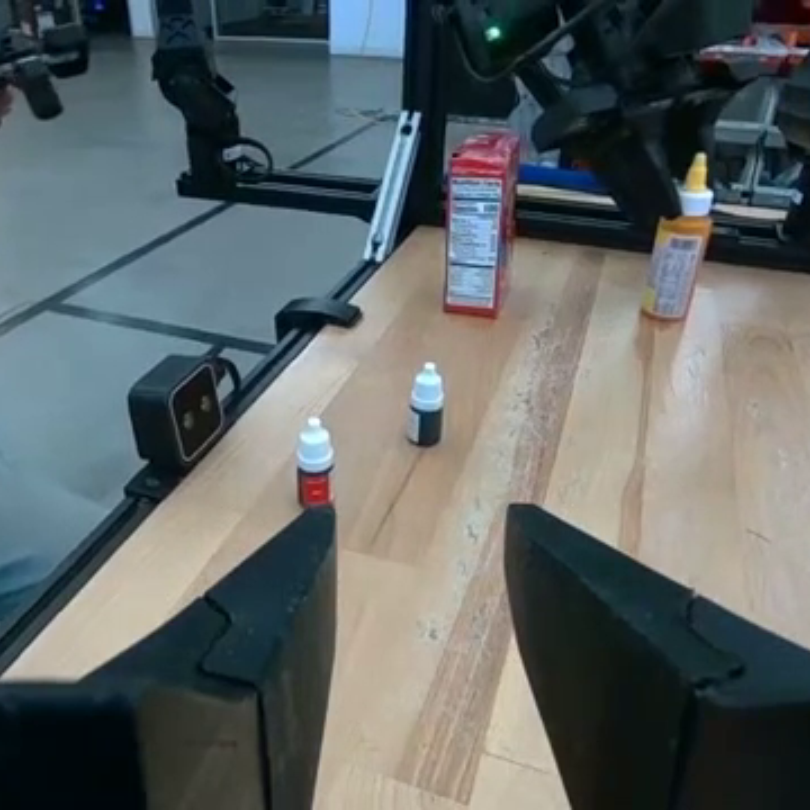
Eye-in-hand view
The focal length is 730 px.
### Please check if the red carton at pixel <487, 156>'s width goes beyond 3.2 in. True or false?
False

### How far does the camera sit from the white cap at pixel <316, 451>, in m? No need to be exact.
Around 0.36 m

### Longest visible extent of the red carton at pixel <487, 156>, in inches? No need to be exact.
Around 5 in

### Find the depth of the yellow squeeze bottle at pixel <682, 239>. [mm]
Around 522 mm

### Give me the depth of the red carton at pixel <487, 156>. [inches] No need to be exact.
Around 20 in

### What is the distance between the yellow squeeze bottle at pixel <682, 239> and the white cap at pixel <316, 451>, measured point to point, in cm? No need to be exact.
Around 34 cm

